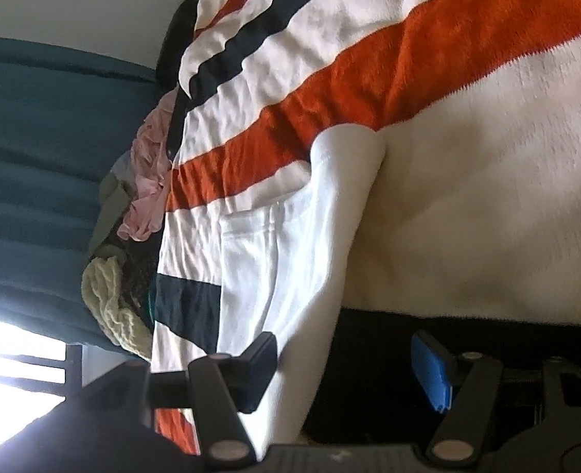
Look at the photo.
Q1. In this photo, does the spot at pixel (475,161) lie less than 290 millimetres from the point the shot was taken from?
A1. Yes

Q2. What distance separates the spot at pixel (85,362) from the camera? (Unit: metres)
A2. 1.621 metres

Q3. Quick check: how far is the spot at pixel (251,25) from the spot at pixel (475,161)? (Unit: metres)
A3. 0.481 metres

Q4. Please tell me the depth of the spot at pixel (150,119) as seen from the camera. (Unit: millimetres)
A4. 1427 millimetres

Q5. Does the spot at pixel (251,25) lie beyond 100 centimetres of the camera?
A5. No

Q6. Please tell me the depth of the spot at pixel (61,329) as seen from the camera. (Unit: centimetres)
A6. 148.7 centimetres

